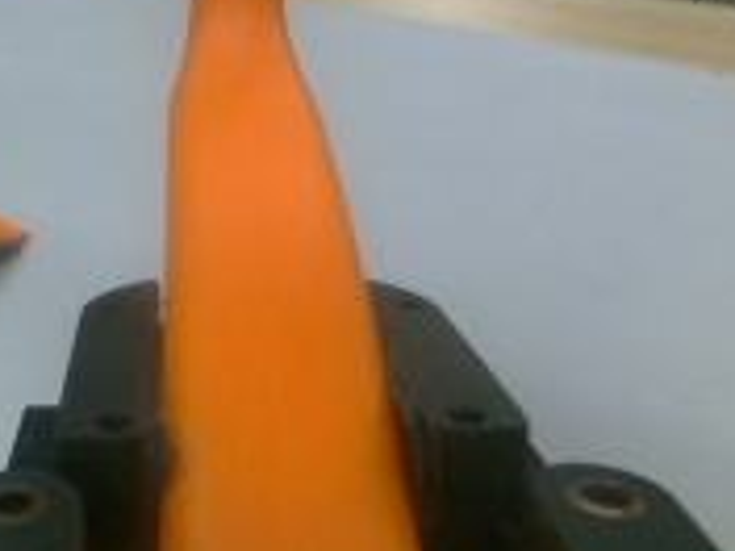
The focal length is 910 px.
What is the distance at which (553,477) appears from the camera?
0.251 feet

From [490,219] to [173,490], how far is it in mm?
183

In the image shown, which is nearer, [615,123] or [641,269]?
[641,269]

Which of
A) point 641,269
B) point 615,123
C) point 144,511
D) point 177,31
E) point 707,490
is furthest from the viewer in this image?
point 177,31

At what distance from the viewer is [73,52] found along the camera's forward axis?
33.8 cm

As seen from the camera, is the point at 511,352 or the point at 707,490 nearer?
the point at 707,490

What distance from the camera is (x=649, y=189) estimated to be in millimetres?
262

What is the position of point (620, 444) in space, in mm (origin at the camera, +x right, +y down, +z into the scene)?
(48, 34, 192)

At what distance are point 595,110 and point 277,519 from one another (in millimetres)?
241

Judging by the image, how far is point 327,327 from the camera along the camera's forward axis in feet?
0.292

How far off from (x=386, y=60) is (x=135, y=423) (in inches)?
10.44

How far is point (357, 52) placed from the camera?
329 millimetres

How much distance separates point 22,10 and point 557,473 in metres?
0.363

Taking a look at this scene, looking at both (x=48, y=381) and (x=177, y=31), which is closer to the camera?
(x=48, y=381)

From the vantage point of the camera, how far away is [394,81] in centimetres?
31.2

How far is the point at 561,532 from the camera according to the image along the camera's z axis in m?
0.069

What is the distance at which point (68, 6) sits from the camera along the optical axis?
1.227 feet

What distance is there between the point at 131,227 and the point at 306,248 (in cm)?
16.7

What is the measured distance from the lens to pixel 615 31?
379mm

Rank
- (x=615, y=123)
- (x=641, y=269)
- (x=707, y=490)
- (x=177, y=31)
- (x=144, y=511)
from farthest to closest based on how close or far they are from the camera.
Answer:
(x=177, y=31) → (x=615, y=123) → (x=641, y=269) → (x=707, y=490) → (x=144, y=511)

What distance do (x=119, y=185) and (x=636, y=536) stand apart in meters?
0.221

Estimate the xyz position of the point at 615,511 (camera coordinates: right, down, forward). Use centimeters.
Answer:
(1.8, 1.8, 7.2)

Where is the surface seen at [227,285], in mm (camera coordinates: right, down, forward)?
(-14, 1, 89)
